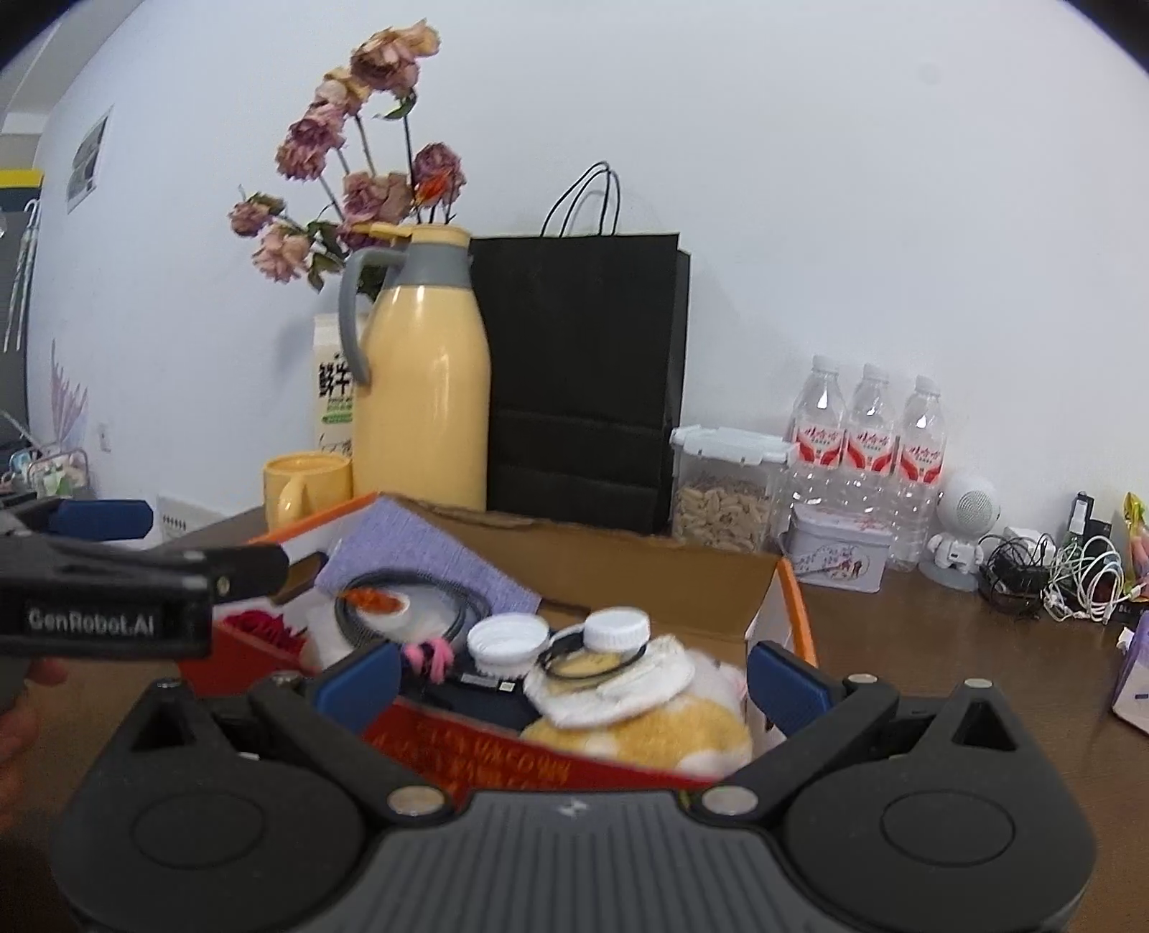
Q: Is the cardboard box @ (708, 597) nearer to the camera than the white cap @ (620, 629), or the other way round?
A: The white cap
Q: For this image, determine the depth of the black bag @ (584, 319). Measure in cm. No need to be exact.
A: 54 centimetres
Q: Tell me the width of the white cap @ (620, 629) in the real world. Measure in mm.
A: 30 millimetres
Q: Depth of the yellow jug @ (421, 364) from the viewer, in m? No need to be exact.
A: 0.45 metres
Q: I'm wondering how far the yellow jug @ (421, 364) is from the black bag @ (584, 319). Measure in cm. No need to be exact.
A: 18 centimetres
